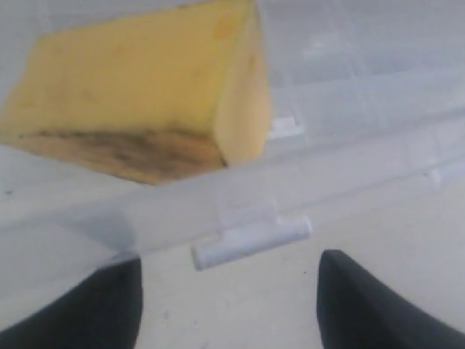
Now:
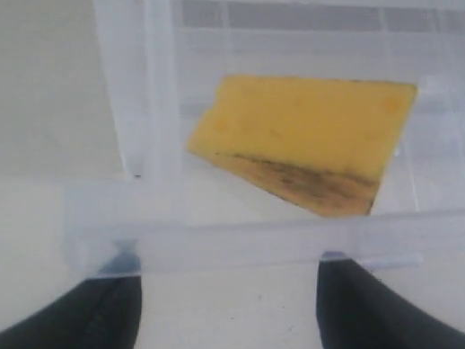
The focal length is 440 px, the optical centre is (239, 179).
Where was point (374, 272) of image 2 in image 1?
[300, 265]
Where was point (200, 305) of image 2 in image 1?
hidden
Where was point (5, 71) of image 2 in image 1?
out of view
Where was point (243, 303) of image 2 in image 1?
[151, 323]
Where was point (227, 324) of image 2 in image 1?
out of view
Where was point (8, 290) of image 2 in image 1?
out of view
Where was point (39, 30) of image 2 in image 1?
out of view
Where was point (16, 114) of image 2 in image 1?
out of view
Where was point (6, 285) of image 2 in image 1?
out of view
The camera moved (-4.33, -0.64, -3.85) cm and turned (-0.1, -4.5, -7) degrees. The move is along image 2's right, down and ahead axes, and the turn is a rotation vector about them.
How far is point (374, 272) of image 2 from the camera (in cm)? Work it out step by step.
Match in image 1: (300, 265)
Lens distortion: small
Corrected for the turn = (300, 265) rotated by (0.1, 4.5, 7) degrees = (324, 274)
Shift in x = 324 - 374 = -50 px
Pixels from centre = 324 - 239 = 85 px
Depth = (focal length · move right - pixels from centre · move ahead) / shift = (440 · (-4.33) - 85 · (-3.85)) / (-50) = (-1905.2 - (-327.25)) / (-50) = -1577.95 / (-50) = 31.6 cm
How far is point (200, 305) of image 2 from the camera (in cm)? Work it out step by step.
Match in image 1: hidden, so can't triangulate
Depth by eye ≈ 29.4 cm
